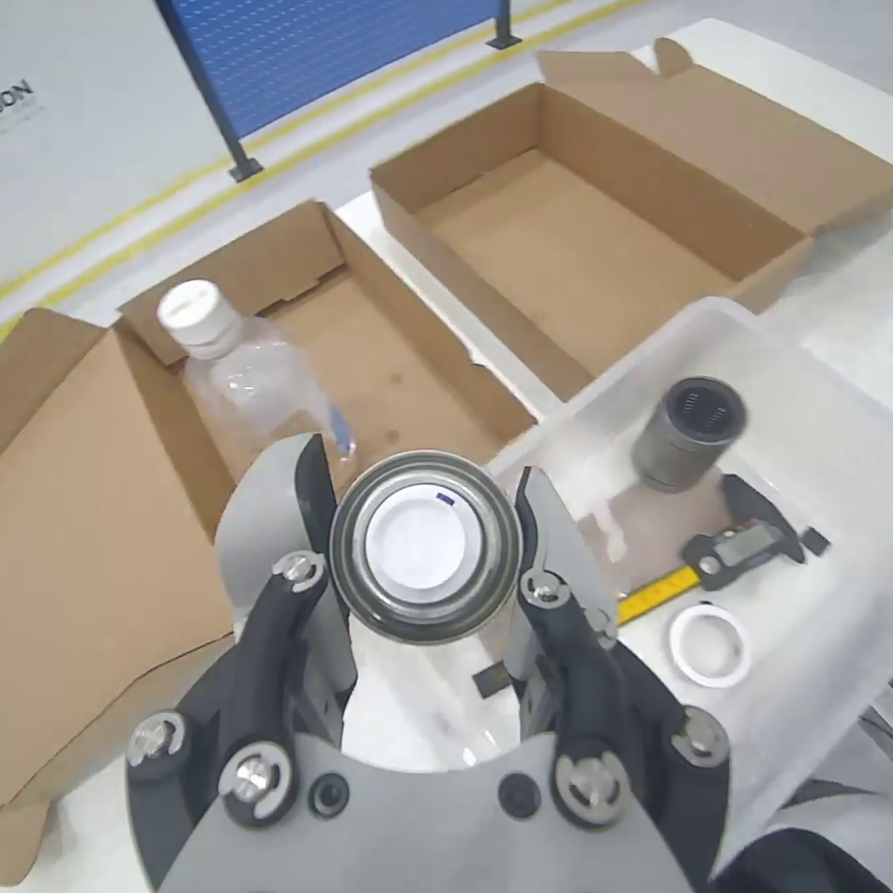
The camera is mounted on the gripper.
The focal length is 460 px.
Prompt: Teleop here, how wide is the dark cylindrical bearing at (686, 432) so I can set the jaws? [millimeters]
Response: 51mm

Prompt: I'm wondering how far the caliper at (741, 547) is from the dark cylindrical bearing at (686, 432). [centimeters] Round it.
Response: 9cm

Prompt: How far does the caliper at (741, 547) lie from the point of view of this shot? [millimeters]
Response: 288mm

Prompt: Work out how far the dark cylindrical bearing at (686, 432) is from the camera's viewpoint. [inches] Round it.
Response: 11in

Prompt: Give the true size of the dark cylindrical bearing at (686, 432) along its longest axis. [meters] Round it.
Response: 0.09m

